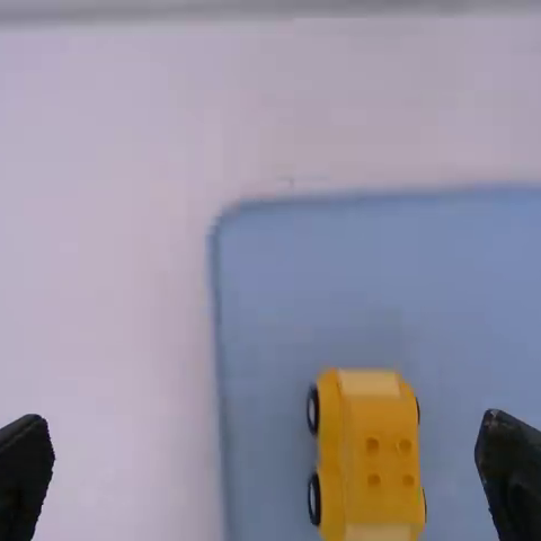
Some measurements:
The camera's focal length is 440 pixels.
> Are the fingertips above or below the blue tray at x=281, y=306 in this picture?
Below.
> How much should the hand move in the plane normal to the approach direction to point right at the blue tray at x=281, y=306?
12 mm to the right / 67 mm down.
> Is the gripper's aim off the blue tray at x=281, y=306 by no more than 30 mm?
No.
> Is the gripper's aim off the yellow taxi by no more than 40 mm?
No.
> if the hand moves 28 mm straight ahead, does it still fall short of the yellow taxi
Yes.
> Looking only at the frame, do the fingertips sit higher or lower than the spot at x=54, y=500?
Higher.
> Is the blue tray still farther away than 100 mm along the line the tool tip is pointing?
Yes.
